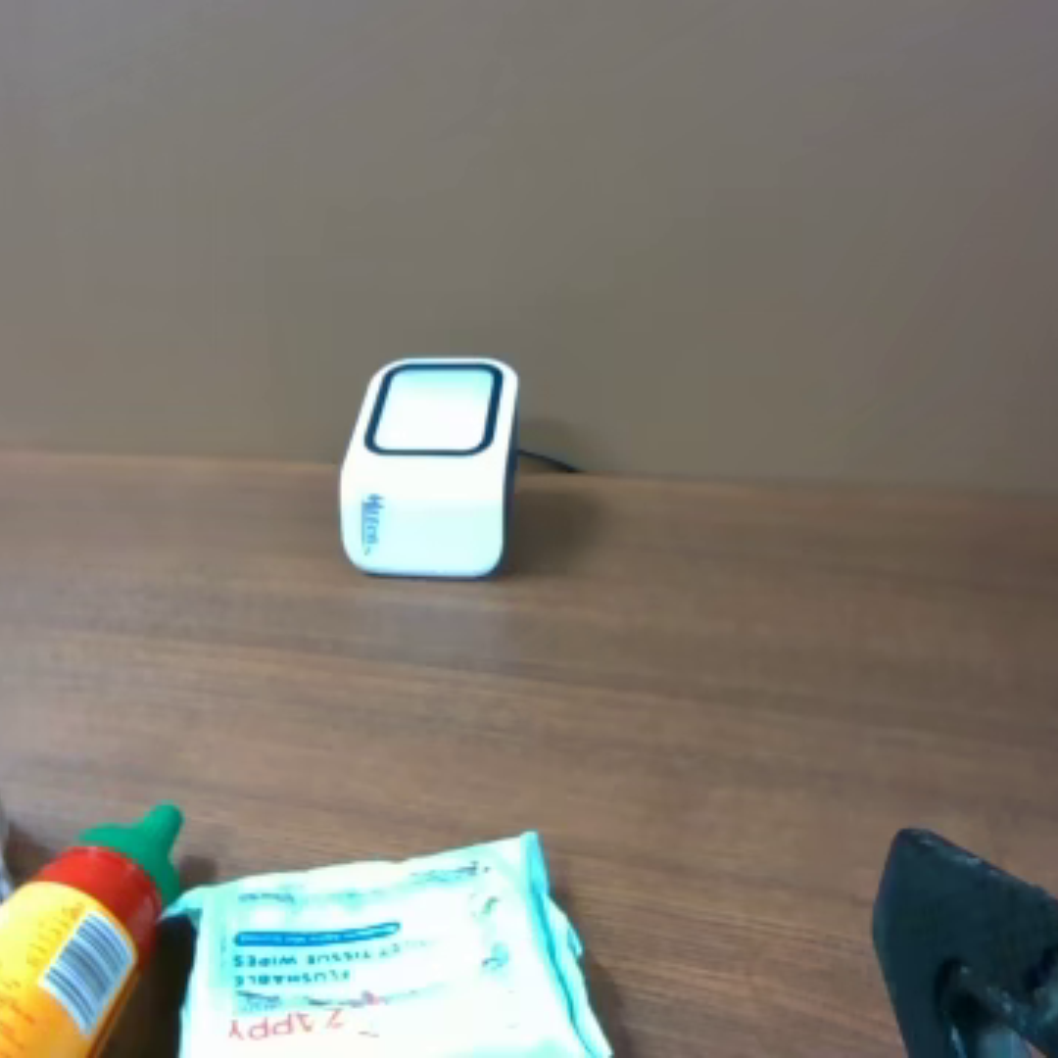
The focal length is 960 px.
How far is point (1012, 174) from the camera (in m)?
0.497
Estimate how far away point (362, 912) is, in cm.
28.8
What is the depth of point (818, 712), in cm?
40.0
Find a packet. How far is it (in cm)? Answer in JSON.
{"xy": [362, 956], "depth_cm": 27.5}
